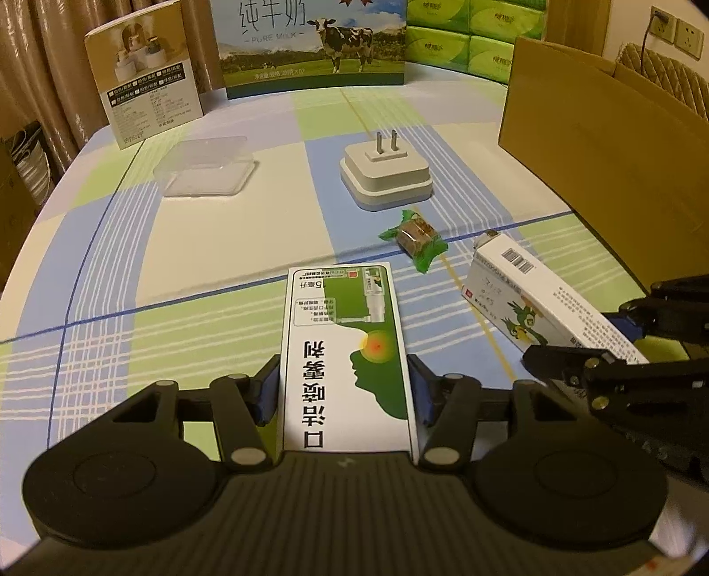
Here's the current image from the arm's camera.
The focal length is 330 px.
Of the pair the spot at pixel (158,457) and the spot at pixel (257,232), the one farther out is the spot at pixel (257,232).
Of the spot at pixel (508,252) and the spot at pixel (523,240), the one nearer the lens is the spot at pixel (508,252).
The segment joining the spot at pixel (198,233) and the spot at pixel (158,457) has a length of 209 mm.
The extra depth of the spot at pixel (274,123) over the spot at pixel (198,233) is 114 mm.
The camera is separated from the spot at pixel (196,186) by 259 mm.
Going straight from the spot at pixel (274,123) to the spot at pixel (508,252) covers 302 mm.
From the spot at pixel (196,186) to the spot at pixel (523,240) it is 269 mm.
